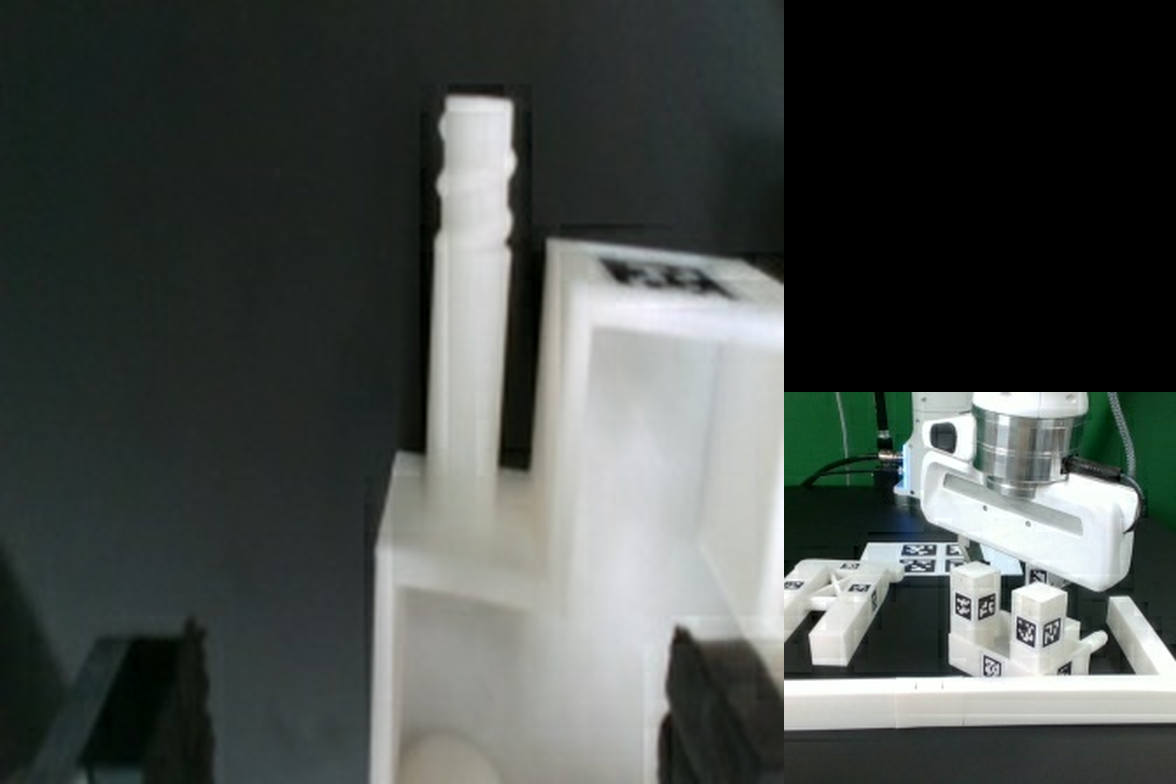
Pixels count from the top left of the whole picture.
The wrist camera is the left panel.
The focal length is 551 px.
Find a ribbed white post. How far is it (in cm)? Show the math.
Position in the image: (481, 264)
Edge pixels: (435, 292), (505, 295)
Size in the image = sqrt((505 - 435)^2 + (295 - 292)^2) = 70 px
Physical size: about 1.3 cm
Depth = focal length * physical size / size in the image = 551 * 1.3 / 70 = 10.2 cm
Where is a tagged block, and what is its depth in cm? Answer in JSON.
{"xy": [666, 386], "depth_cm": 12.0}
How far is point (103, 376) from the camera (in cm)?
13.8
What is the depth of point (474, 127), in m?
0.10
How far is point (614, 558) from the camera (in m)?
0.13
